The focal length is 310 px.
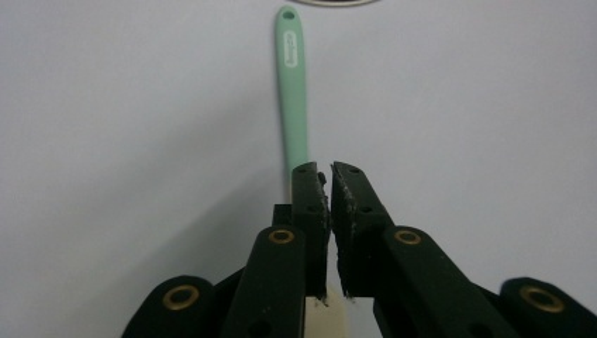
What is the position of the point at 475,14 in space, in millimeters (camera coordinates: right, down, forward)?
(117, -103, 201)

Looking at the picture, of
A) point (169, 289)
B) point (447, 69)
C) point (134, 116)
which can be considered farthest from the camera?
point (447, 69)

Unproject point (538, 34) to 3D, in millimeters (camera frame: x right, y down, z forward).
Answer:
(160, -90, 203)

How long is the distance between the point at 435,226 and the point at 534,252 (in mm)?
56

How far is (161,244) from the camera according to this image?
0.449 feet

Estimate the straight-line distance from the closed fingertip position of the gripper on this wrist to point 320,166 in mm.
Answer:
44

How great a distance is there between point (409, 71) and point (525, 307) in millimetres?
154

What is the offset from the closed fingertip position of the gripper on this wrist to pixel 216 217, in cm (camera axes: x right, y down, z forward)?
(-4.8, 1.5, 2.9)

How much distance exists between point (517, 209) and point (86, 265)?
21.5 centimetres

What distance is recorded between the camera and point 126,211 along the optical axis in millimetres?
139

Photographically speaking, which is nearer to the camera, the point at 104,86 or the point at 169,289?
the point at 169,289

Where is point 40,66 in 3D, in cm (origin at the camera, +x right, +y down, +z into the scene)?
(-13.3, -5.3, 15.6)

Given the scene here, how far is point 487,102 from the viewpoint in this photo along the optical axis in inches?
7.14

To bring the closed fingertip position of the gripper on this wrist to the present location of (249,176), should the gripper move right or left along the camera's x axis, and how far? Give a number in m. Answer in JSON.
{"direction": "left", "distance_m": 0.034}

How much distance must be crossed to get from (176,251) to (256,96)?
0.087 meters

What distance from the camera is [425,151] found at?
0.543 ft

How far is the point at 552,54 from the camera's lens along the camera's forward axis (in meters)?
0.199

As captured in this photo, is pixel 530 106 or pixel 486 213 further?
pixel 530 106

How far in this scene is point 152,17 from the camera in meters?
0.173

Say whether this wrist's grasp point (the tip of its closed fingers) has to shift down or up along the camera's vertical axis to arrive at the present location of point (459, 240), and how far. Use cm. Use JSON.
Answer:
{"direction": "down", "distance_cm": 2.9}

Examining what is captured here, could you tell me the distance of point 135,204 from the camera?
0.141 m

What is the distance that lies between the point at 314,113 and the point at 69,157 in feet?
0.399

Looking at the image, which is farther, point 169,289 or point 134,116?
point 134,116

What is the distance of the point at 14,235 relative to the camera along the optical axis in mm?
132

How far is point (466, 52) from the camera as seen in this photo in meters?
0.190

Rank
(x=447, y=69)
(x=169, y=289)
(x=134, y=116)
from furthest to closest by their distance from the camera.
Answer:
(x=447, y=69) > (x=134, y=116) > (x=169, y=289)

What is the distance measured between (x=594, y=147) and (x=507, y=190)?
0.068 m
